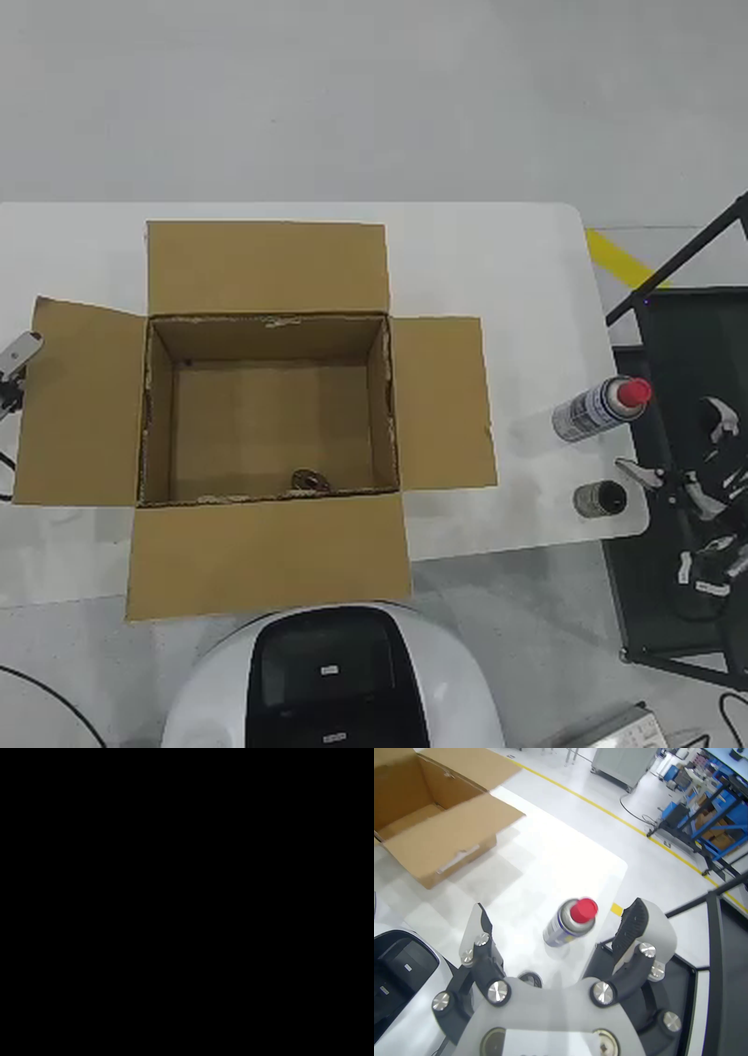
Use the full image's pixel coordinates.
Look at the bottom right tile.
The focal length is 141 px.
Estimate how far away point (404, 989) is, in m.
0.508
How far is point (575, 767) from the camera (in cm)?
264.4
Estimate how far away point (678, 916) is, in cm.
136.1
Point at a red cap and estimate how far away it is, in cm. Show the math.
Location: (584, 910)
Edge pixels: (574, 920), (594, 901)
Apparent span = sqrt((594 - 574)**2 + (920 - 901)**2) = 28 px
Real span ~ 4.0 cm
Depth = focal length * real span / apparent span = 141 * 4.0 / 28 = 20.1 cm
